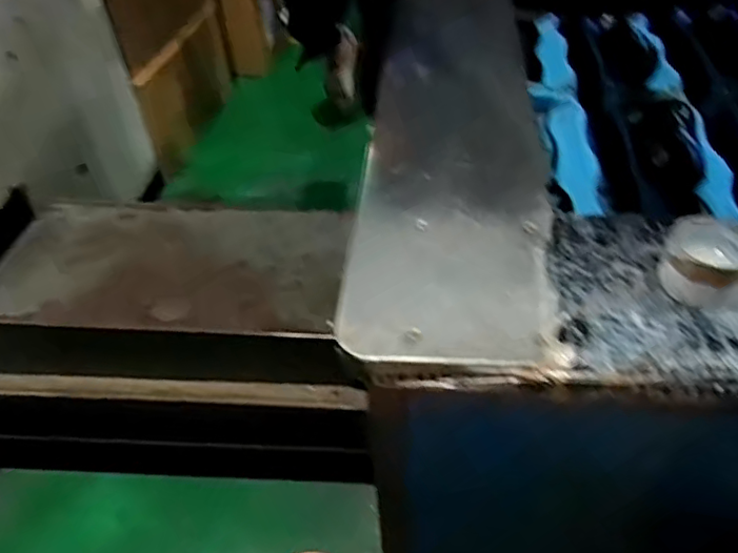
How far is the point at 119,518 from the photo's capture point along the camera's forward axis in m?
1.092

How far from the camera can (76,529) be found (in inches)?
42.95

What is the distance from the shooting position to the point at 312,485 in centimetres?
103.6

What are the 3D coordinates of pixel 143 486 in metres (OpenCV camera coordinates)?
(-0.384, 0.363, 1.105)

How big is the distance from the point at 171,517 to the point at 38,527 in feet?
0.734

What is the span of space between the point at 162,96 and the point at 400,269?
1127 millimetres

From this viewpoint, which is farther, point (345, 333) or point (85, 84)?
point (85, 84)

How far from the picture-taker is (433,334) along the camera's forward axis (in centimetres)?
57.4

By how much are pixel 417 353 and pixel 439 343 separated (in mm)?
23

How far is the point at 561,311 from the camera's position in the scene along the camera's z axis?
566mm

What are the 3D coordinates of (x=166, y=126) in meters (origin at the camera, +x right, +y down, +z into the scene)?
(-0.494, -0.374, 1.578)

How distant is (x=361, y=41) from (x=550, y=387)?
1239 millimetres

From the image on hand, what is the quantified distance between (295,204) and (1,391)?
27.83 inches

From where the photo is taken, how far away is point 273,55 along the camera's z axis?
71.79 inches

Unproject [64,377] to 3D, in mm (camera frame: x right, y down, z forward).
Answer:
(-478, 161, 1030)

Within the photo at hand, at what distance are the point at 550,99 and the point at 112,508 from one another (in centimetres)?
98.4

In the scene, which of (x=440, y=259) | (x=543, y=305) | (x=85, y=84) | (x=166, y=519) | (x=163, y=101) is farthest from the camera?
(x=163, y=101)

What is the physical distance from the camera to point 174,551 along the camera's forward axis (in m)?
1.044

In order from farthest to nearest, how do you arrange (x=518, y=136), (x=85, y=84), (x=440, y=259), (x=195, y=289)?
(x=85, y=84) → (x=195, y=289) → (x=518, y=136) → (x=440, y=259)

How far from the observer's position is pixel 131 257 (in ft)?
3.277

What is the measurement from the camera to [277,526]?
102.0 centimetres

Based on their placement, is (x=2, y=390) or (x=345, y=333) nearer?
(x=345, y=333)

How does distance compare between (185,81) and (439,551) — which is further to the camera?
(185,81)
